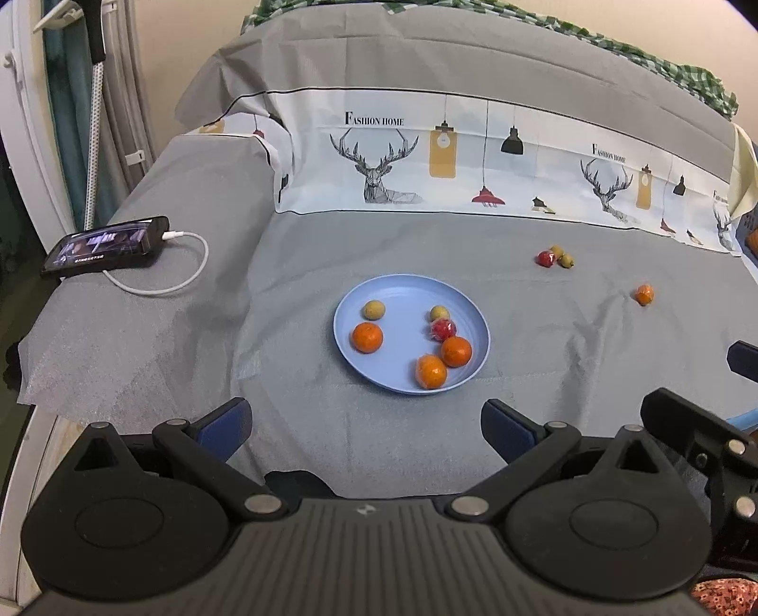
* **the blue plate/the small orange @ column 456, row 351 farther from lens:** the blue plate
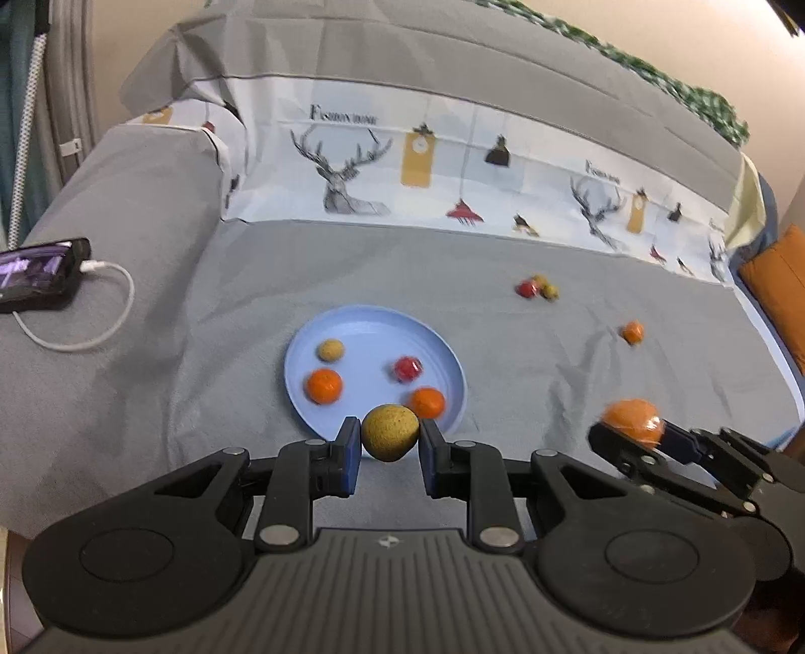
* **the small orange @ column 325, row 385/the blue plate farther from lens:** the blue plate
